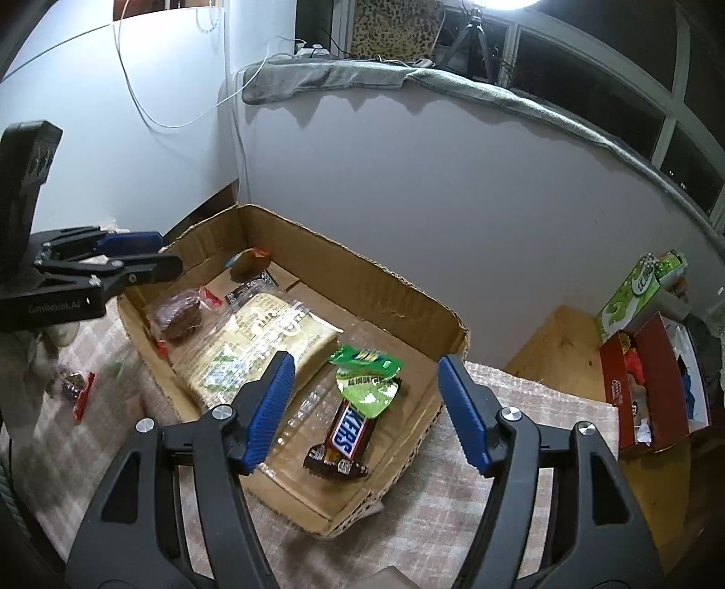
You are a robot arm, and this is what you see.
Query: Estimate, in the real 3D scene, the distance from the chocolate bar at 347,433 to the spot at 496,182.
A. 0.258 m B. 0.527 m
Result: B
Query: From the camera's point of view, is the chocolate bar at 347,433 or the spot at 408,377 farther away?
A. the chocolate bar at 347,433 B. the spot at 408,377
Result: B
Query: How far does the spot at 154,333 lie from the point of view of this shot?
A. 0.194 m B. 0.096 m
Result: A
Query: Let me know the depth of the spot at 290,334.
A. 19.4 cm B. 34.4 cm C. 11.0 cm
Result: A
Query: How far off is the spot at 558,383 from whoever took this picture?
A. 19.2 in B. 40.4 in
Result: A
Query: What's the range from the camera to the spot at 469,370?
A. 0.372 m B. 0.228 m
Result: B
